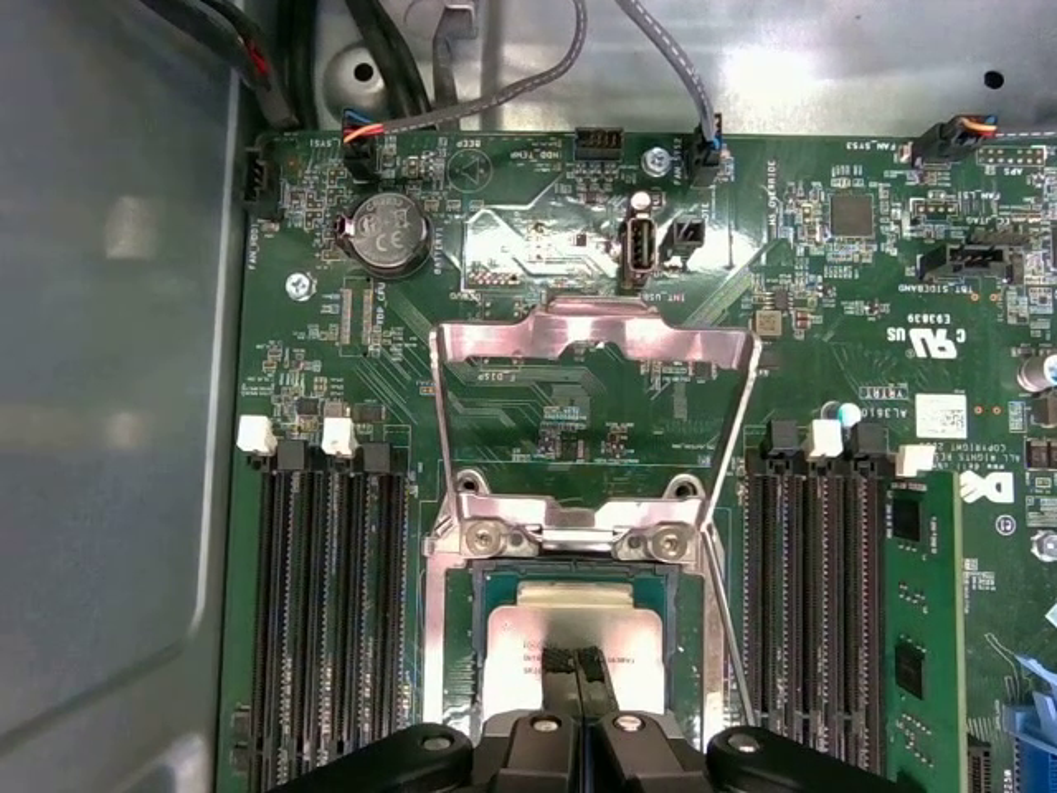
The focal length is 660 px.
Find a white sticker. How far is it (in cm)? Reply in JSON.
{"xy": [942, 413], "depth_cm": 16.8}
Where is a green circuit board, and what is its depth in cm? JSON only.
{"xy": [816, 223], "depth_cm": 17.3}
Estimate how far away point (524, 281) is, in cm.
17.4
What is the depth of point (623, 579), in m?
0.161
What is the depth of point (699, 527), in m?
0.164
